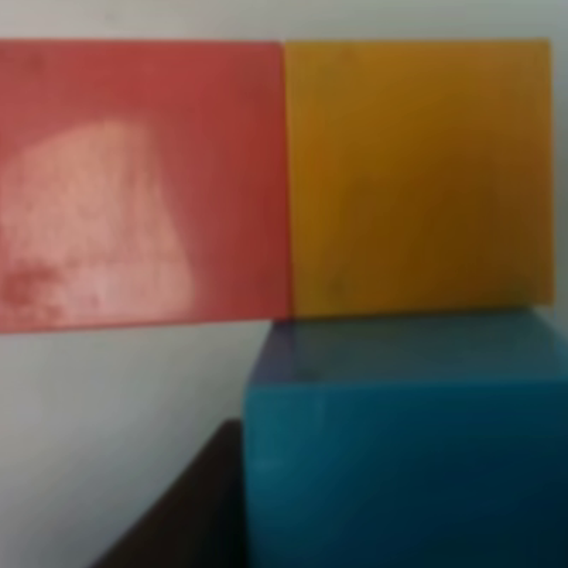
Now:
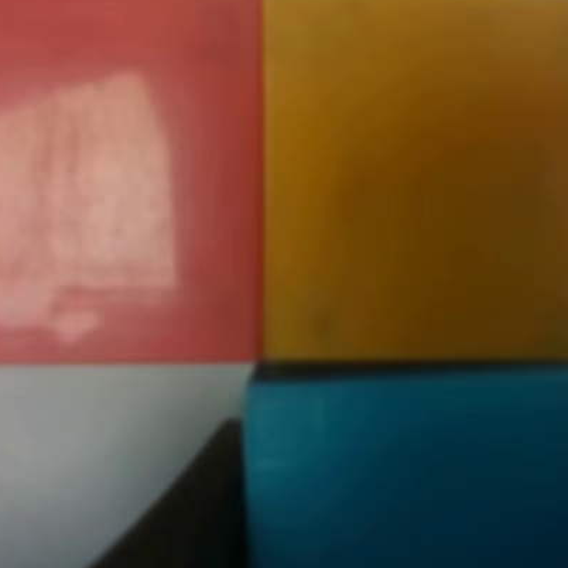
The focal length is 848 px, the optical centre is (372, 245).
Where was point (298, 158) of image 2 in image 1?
[318, 165]
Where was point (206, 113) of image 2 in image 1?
[248, 132]
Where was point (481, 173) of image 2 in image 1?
[456, 175]
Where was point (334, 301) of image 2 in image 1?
[345, 274]
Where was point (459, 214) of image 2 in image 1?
[440, 206]
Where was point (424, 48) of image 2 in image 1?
[412, 82]
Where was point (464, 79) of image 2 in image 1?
[442, 105]
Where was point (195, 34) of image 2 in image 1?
[240, 73]
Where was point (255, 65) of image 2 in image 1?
[284, 95]
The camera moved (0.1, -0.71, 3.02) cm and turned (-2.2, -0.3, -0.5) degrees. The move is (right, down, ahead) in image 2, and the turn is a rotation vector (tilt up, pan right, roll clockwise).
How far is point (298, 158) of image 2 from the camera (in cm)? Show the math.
Match in image 1: (318, 165)
Lens distortion: small
Without the rotation = (318, 165) rotated by (2.2, 0.3, 0.5) degrees = (323, 132)
Disparity in y = 132 − 158 = -26 px
Pixels from centre = 132 − 245 = -113 px
Depth = (focal length × move down − pixels from centre × move ahead) / disparity = (848 × (-0.71) − (-113) × 3.02) / (-26) = (-602.08 − (-341.26)) / (-26) = -260.82 / (-26) = 10.0 cm
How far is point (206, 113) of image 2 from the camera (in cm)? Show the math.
Match in image 1: (248, 132)
Lens distortion: small
Without the rotation = (248, 132) rotated by (2.2, 0.3, 0.5) degrees = (253, 98)
Disparity in x = 253 − 206 = 47 px
Pixels from centre = 253 − 372 = -119 px
Depth = (focal length × move right − pixels from centre × move ahead) / disparity = (848 × 0.1 − (-119) × 3.02) / 47 = (84.8 − (-359.38)) / 47 = 444.18 / 47 = 9.5 cm
